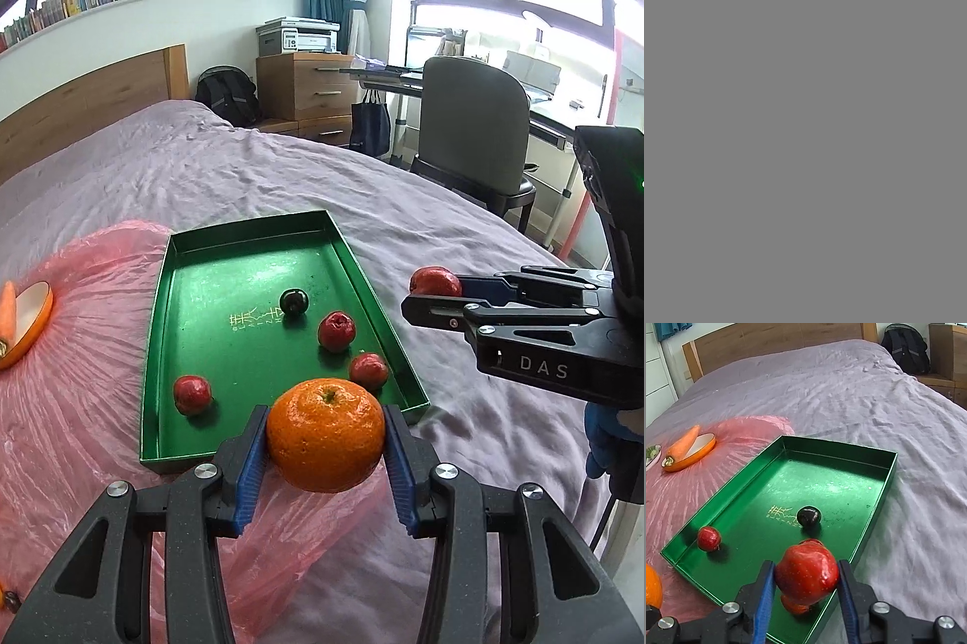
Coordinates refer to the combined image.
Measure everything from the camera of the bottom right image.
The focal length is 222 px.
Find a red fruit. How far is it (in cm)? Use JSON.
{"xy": [808, 571], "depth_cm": 10.0}
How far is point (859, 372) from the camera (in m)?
0.866
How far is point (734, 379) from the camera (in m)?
1.143
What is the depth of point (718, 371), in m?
1.252
